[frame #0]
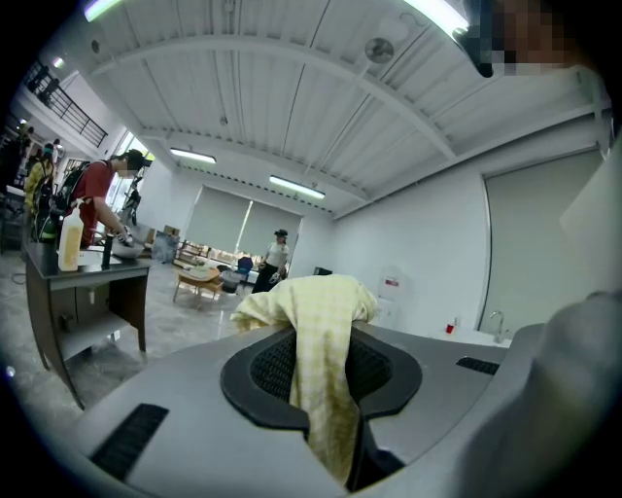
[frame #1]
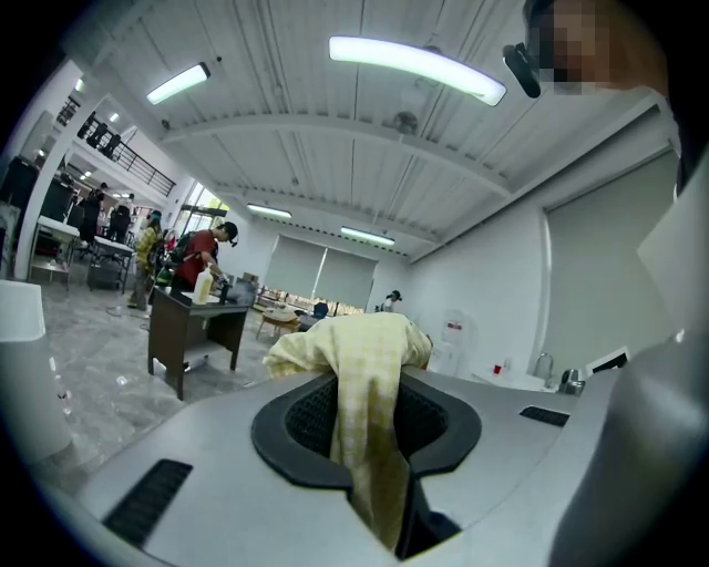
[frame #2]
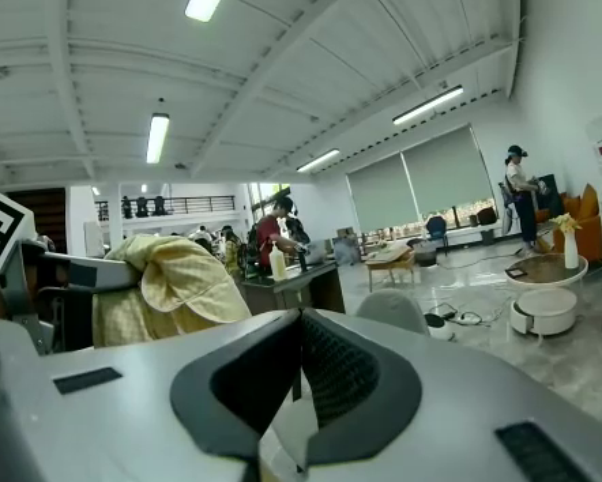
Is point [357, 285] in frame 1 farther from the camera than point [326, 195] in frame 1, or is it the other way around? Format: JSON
{"answer": "point [357, 285] in frame 1"}
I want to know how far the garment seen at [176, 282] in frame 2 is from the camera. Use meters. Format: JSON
{"answer_m": 0.18}
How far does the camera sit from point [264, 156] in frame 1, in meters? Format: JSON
{"answer_m": 2.14}
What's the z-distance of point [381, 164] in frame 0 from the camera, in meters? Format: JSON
{"answer_m": 2.10}
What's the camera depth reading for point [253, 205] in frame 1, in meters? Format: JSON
{"answer_m": 3.34}
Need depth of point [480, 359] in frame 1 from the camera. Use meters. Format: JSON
{"answer_m": 1.64}
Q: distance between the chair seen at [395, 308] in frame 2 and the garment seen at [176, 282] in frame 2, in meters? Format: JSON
{"answer_m": 0.72}
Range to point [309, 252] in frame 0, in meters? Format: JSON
{"answer_m": 3.88}
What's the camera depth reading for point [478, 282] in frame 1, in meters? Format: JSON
{"answer_m": 2.10}
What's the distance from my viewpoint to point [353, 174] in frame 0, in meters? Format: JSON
{"answer_m": 2.57}
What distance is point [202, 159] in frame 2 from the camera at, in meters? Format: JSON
{"answer_m": 3.17}
